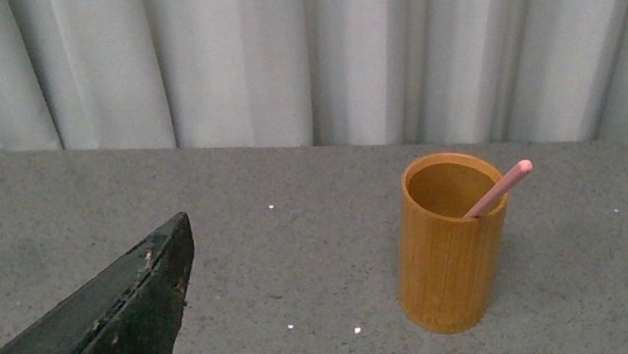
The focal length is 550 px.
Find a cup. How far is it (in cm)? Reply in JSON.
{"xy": [448, 252], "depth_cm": 39.9}
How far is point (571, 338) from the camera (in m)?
0.446
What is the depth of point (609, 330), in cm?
45.2
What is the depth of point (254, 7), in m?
0.576
